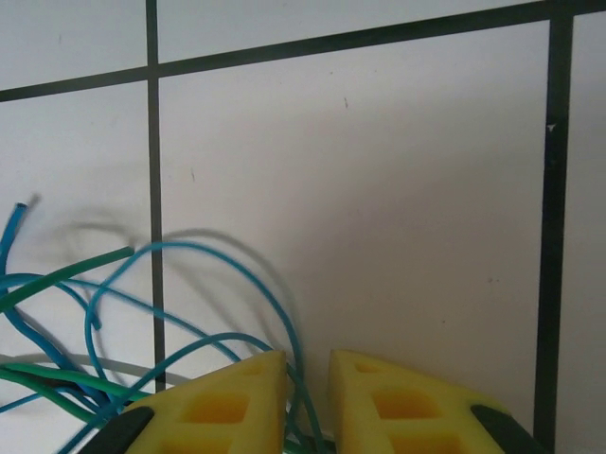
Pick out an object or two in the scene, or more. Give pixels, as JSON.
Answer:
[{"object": "blue strand", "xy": [189, 244]}]

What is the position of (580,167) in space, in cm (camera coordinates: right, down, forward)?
(5.4, -1.2, 7.2)

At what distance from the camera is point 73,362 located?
12.6 centimetres

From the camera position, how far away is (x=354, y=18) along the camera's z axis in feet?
0.281

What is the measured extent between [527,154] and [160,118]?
9.3 cm

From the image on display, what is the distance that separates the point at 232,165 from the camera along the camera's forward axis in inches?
3.91

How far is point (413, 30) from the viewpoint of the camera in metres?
0.081

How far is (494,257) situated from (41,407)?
0.156m

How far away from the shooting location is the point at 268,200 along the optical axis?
0.096 m

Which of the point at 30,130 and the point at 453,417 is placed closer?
the point at 453,417

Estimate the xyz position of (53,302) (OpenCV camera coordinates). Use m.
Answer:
(-0.086, 0.025, 0.128)

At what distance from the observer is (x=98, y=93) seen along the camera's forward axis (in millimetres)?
114

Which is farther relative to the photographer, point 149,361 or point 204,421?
point 149,361

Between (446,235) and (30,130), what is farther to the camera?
(30,130)

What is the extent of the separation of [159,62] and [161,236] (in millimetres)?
50

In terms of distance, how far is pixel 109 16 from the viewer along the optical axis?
111mm

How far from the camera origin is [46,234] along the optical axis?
4.98 inches

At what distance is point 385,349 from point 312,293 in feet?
0.071
